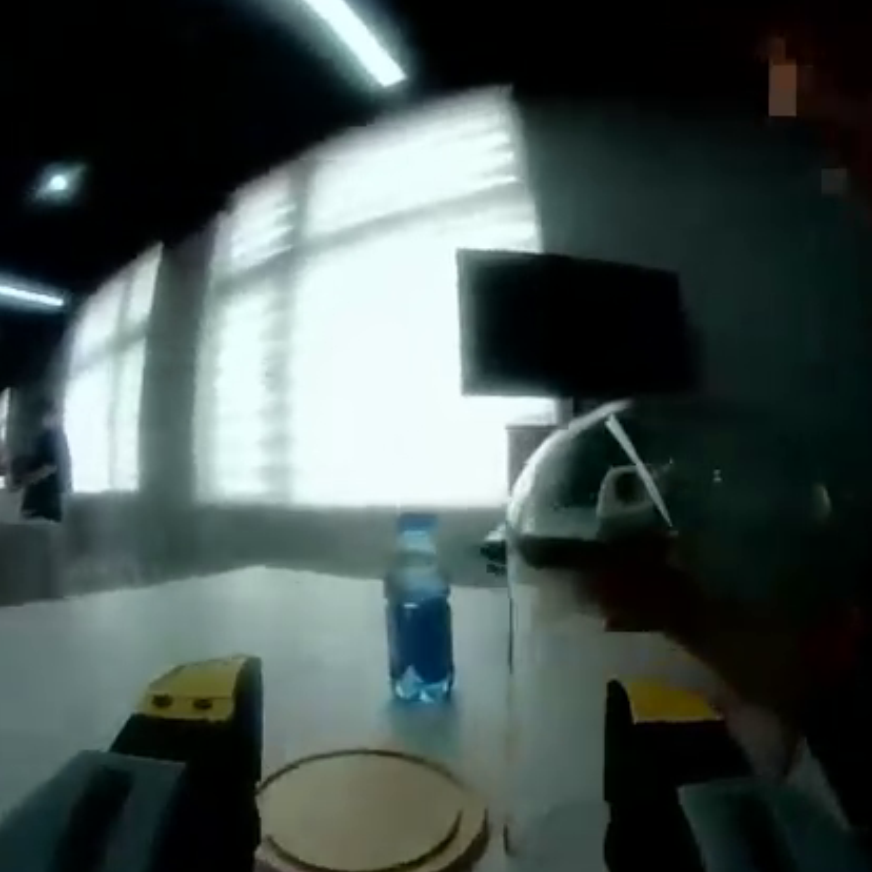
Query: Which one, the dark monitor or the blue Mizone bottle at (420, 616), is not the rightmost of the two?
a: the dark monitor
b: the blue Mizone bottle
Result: b
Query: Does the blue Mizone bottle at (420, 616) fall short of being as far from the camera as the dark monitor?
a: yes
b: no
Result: a
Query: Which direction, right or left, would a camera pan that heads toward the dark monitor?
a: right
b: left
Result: a
